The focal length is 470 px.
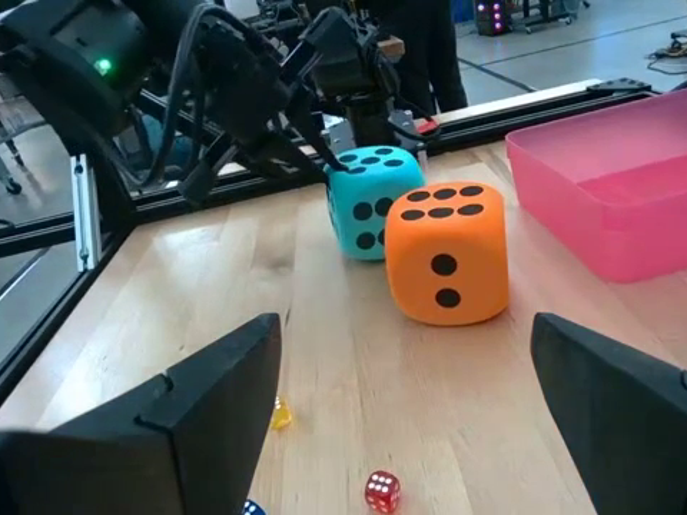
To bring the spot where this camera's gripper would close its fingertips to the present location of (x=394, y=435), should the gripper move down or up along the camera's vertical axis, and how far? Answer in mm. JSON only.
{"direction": "down", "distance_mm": 83}

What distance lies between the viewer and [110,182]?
618 millimetres

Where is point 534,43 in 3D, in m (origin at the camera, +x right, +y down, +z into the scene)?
(1.896, -2.122, 4.477)

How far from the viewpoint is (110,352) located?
401mm

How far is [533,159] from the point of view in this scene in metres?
0.387

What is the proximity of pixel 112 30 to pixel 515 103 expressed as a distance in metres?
0.578

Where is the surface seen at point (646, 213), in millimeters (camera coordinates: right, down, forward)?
(203, -29, 300)

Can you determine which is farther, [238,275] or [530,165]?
[238,275]

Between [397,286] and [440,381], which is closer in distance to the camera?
[440,381]

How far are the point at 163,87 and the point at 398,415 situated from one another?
25.4cm

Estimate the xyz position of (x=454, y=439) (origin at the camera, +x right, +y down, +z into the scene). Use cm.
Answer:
(6.1, 9.9, 25.0)

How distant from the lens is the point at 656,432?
0.216 ft

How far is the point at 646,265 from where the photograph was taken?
1.040ft

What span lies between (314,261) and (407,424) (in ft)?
0.720

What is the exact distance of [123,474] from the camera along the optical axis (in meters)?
0.050

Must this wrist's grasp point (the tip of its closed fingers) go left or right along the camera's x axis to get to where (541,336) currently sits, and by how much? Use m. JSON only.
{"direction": "right", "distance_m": 0.027}

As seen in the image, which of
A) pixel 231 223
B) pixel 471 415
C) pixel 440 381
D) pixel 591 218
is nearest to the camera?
pixel 471 415

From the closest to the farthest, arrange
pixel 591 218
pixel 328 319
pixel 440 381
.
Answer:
pixel 440 381 < pixel 591 218 < pixel 328 319

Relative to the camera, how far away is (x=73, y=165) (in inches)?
23.45

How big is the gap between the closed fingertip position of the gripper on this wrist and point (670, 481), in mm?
56

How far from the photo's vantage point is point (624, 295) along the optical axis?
31.1cm

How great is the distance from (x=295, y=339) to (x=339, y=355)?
0.045 meters

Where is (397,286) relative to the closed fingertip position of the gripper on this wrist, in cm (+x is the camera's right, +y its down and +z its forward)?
(2.1, 0.3, 21.3)

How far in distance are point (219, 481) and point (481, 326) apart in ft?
0.890

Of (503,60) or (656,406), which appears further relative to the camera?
(503,60)

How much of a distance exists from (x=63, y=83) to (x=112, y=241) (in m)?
0.362

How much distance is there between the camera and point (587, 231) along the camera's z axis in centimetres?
33.0
